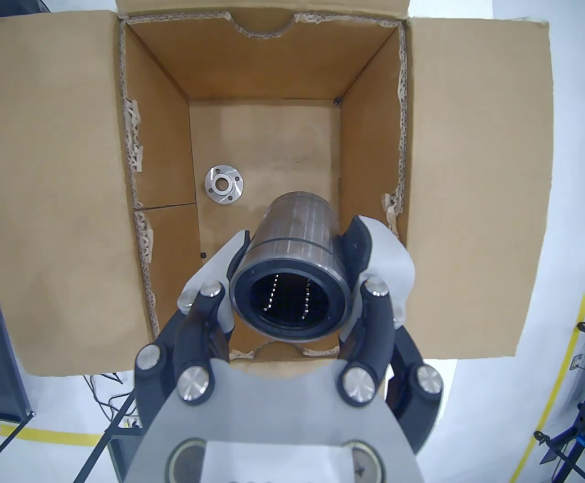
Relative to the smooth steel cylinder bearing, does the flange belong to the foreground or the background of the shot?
the background
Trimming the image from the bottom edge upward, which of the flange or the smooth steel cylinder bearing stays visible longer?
the flange
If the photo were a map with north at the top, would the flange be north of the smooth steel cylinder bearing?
yes
